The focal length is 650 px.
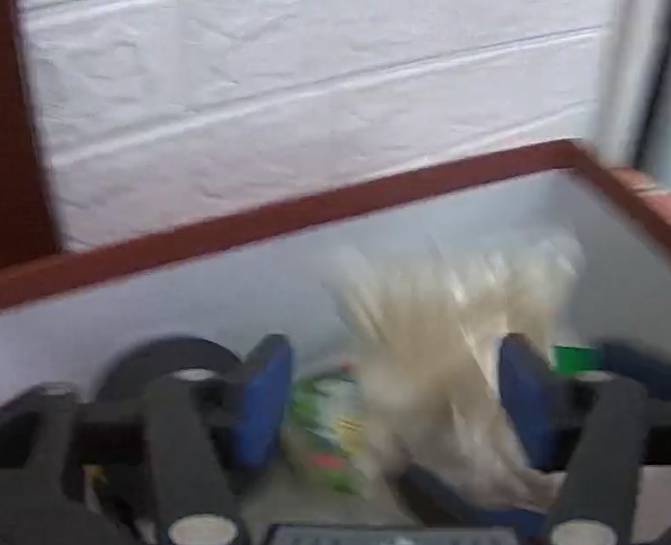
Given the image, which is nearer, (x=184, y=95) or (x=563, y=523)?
(x=563, y=523)

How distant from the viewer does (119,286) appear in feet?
0.793

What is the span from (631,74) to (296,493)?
19.58 inches

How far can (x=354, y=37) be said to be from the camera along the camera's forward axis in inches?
15.02

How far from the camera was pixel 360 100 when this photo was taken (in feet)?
1.353

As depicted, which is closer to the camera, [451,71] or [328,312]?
[328,312]

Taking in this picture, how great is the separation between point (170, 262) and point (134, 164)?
0.126 m

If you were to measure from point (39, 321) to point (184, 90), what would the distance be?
16.4cm

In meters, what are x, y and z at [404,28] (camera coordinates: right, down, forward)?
(0.044, -0.159, 0.397)

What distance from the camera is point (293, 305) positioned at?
29.2 centimetres

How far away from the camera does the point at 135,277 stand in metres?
0.243

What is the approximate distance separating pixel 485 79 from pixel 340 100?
0.429 ft

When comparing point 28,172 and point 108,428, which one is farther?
point 28,172

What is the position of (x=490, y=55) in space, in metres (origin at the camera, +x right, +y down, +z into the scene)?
(0.115, -0.161, 0.451)

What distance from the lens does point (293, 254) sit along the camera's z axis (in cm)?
27.3

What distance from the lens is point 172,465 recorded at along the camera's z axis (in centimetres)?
7.8

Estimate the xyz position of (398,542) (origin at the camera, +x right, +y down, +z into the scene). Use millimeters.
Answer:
(6, 28, 63)

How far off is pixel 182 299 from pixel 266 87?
16.3 cm

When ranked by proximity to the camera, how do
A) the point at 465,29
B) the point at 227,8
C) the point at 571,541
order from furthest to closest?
the point at 465,29 > the point at 227,8 > the point at 571,541

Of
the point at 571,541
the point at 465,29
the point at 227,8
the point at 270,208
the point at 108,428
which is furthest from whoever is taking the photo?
the point at 465,29

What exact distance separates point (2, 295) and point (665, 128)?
658mm

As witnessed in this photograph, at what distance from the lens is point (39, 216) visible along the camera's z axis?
304 millimetres

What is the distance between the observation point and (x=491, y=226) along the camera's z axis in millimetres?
318
